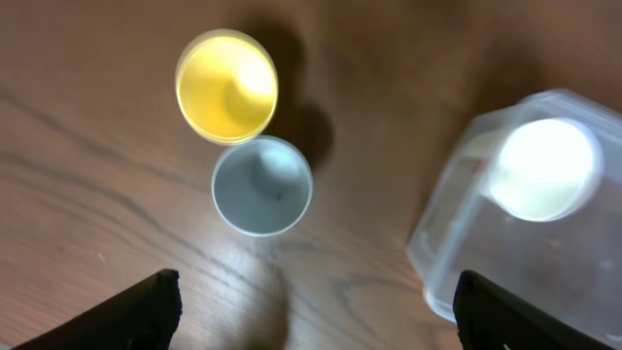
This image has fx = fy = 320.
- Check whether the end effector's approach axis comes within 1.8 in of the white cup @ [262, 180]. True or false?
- False.
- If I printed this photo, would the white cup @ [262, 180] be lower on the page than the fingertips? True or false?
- False.
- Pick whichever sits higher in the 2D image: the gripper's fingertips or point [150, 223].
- Point [150, 223].
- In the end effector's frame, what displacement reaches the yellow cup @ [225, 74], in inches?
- Left: 3.2 in; up: 1.1 in; forward: 9.2 in.
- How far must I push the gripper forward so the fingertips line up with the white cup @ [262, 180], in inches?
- 8.7 in.
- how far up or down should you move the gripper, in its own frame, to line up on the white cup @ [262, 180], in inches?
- Down: 3.0 in.
